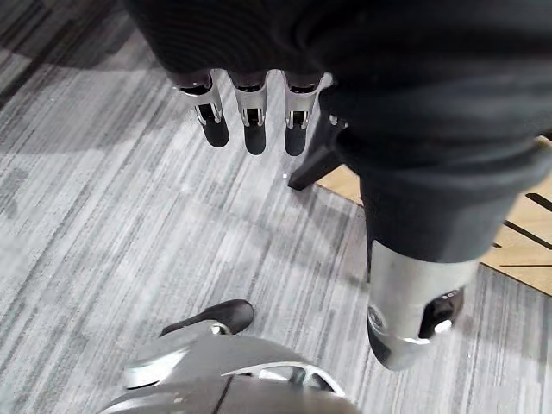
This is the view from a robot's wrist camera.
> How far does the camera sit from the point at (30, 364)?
18.7 in, roughly.
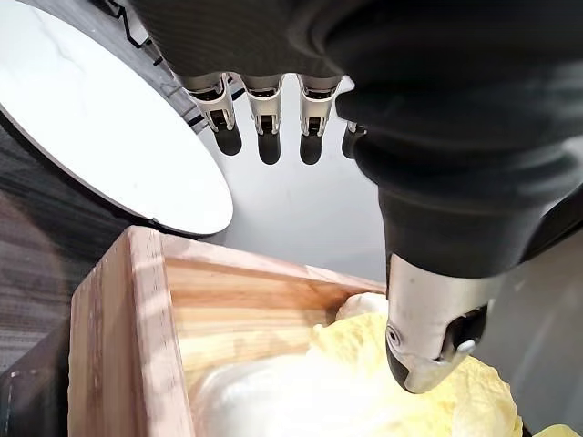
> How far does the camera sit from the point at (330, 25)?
2.2 in, roughly.
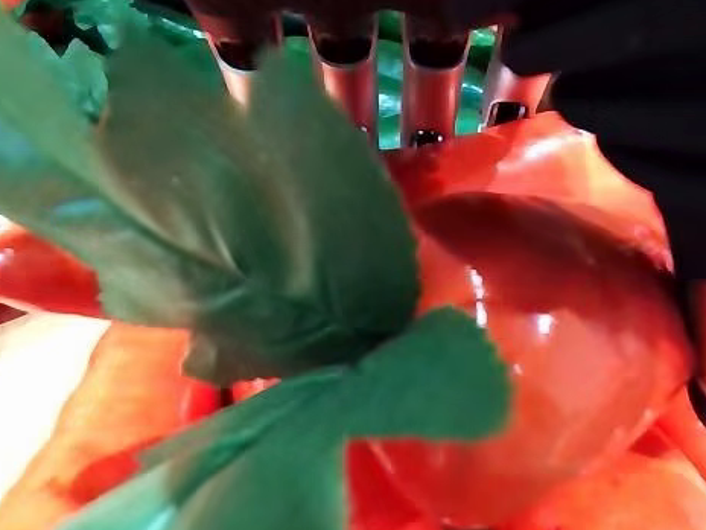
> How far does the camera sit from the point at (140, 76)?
3.0 in, roughly.
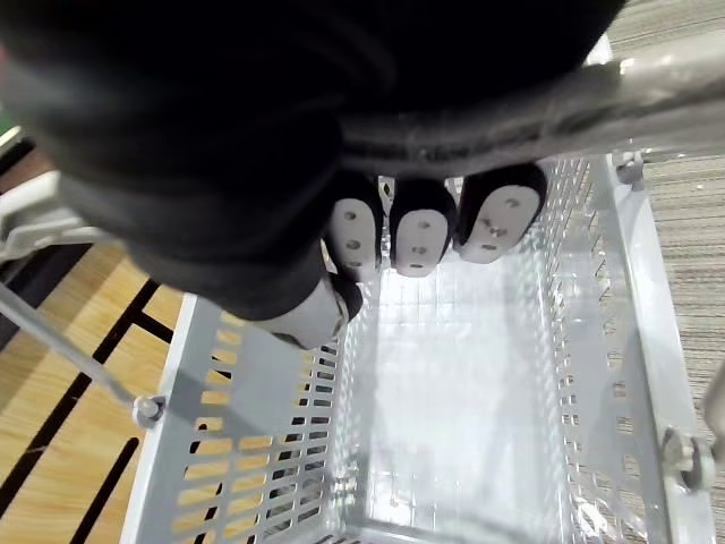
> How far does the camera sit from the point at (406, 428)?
13.6 in, roughly.
